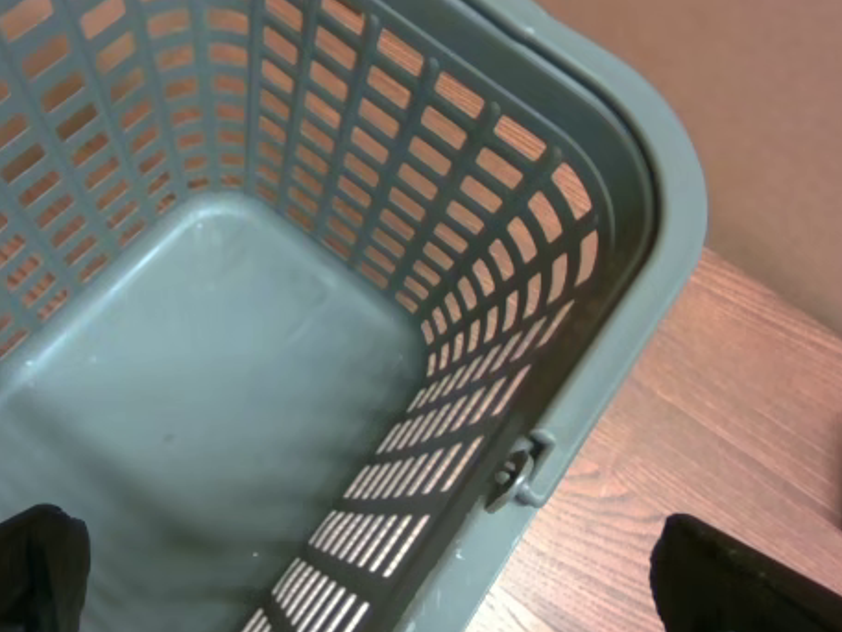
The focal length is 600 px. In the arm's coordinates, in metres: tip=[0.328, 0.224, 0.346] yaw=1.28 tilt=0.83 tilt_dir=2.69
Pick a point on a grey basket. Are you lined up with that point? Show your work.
Grey basket: at (233, 255)
Where the gripper would land, going straight down: (274, 551)
Offset right in the image ~ -0.045 m
Offset up in the image ~ 0.213 m
Image right, in the arm's axes = (cos(yaw), sin(yaw)) = (cos(1.28), sin(1.28)) = (0.287, 0.958)
Image up, in the arm's axes = (-sin(yaw), cos(yaw)) = (-0.958, 0.287)
Move = offset right * image right + offset up * image up = -0.045 * (0.287, 0.958) + 0.213 * (-0.958, 0.287) = (-0.217, 0.018) m
Goal = tip + move = (0.328, 0.224) + (-0.217, 0.018) = (0.111, 0.242) m
Length of the move = sqrt((-0.217)**2 + 0.018**2) = 0.218 m
Lined up (within 0.02 m)? 0.218 >= 0.02, so no
